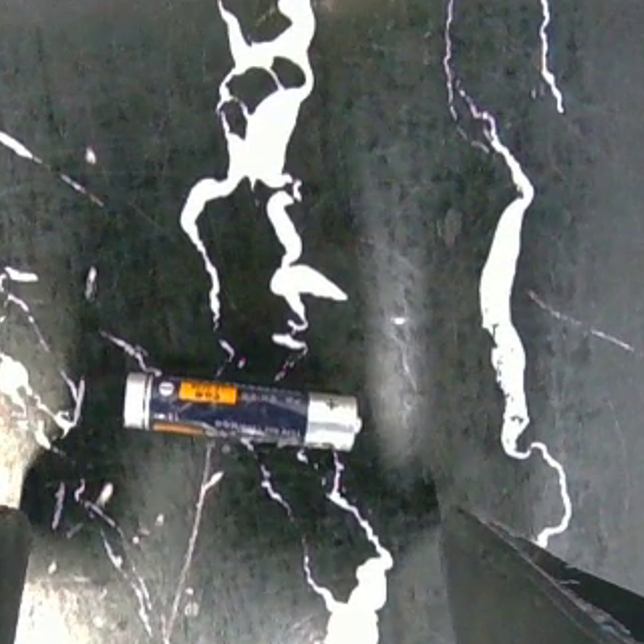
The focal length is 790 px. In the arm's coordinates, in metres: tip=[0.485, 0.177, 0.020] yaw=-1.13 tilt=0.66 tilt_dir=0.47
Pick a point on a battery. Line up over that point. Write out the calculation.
Battery: pixel (178, 405)
Where the gripper would land: (237, 519)
Offset right in the image ~ -0.010 m
Offset up in the image ~ 0.024 m
Image right, in the arm's axes = (cos(yaw), sin(yaw)) = (cos(-1.13), sin(-1.13)) = (0.427, -0.904)
Image up, in the arm's axes = (-sin(yaw), cos(yaw)) = (0.904, 0.427)
Move = offset right * image right + offset up * image up = -0.010 * (0.427, -0.904) + 0.024 * (0.904, 0.427) = (0.017, 0.019) m
Goal = tip + move = (0.485, 0.177) + (0.017, 0.019) = (0.502, 0.196) m
Length of the move = sqrt(0.017**2 + 0.019**2) = 0.025 m
Lined up before moving (within 0.02 m)? 0.025 >= 0.02, so no
